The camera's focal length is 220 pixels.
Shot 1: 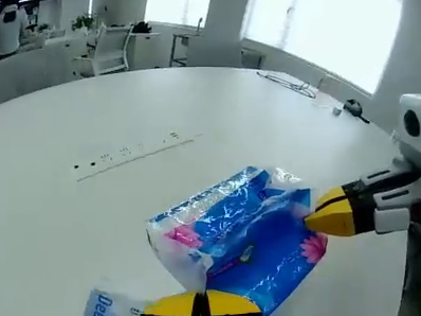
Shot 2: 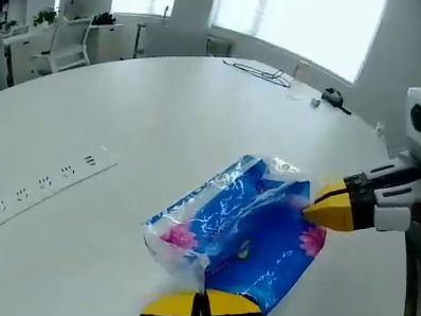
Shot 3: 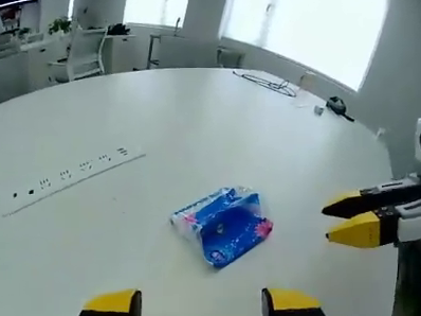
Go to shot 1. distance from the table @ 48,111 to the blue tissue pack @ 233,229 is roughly 65 centimetres
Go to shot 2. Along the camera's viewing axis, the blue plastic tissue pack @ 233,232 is 13 centimetres out.
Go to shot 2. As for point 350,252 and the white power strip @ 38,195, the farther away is point 350,252.
